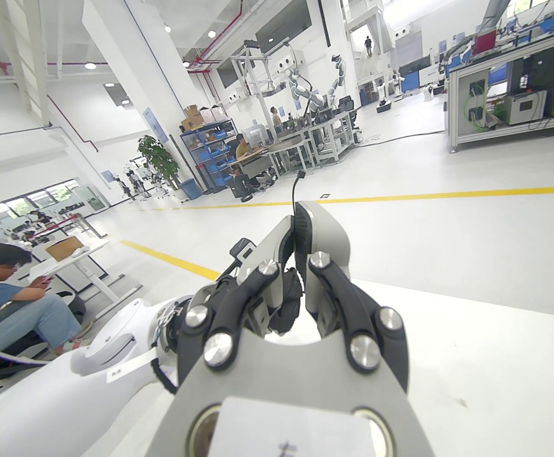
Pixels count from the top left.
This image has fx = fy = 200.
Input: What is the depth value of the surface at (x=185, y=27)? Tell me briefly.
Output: The surface at (x=185, y=27) has a depth from the camera of 5149 millimetres.
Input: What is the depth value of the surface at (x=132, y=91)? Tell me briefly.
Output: The surface at (x=132, y=91) has a depth from the camera of 4187 millimetres.
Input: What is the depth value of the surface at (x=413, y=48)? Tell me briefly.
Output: The surface at (x=413, y=48) has a depth from the camera of 5215 millimetres.
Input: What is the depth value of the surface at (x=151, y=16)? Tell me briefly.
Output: The surface at (x=151, y=16) has a depth from the camera of 3962 millimetres.
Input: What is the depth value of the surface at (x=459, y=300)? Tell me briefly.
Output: The surface at (x=459, y=300) has a depth from the camera of 393 millimetres.
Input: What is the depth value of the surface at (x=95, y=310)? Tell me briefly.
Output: The surface at (x=95, y=310) has a depth from the camera of 2098 millimetres.
